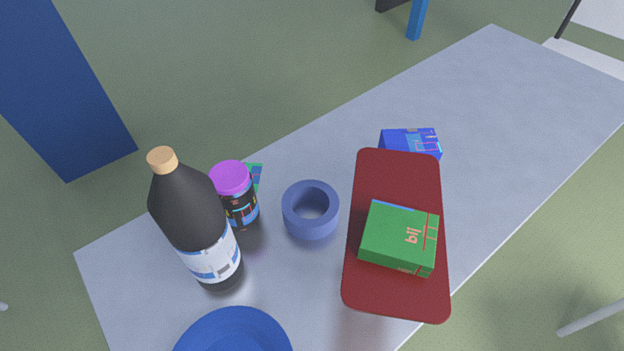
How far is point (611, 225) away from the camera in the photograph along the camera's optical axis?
1.661 metres

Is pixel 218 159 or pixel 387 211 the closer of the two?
pixel 387 211

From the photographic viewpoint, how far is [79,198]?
1.792m

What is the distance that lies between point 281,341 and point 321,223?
208 mm

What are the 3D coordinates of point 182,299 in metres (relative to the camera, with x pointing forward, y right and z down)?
(0.595, -0.227, 0.217)

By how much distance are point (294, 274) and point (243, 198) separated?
0.554ft

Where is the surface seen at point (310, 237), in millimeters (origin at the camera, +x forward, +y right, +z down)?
(658, -3, 120)

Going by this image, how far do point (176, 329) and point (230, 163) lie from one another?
0.292 metres

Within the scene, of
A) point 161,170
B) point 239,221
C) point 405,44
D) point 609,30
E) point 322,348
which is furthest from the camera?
point 405,44

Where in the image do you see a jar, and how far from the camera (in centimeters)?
(236,193), 58.9 centimeters

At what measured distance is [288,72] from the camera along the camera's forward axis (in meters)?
2.481

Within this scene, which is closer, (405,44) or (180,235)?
(180,235)

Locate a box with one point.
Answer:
(400, 238)

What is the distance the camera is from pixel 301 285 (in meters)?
0.609

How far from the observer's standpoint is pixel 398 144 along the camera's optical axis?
0.589m

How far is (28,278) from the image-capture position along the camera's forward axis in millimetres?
1520

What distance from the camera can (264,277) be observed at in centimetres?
61.9

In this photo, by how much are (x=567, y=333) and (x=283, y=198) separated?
133.9 centimetres

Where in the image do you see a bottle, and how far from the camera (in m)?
(193, 221), 0.430 m

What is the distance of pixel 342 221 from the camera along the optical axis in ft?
2.271
